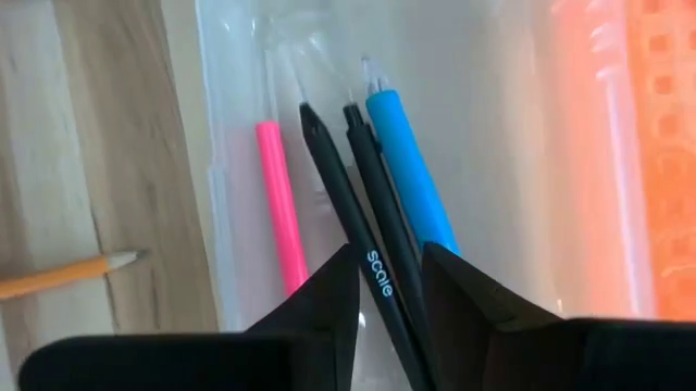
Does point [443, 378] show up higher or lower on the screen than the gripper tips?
Point [443, 378] is lower in the picture.
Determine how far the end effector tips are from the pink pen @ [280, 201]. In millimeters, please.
The distance from the fingertips to the pink pen @ [280, 201] is 51 millimeters.
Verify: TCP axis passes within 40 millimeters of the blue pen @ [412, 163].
yes
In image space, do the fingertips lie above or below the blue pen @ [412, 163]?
In the photo, the fingertips are below the blue pen @ [412, 163].
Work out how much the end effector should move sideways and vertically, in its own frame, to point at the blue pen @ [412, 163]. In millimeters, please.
To line the gripper up with the blue pen @ [412, 163] in its own frame, it should move 11 millimeters to the right and 21 millimeters up.
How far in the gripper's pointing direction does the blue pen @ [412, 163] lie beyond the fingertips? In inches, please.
The blue pen @ [412, 163] lies ahead of the gripper tips, along the gripper axis, by 1.2 inches.
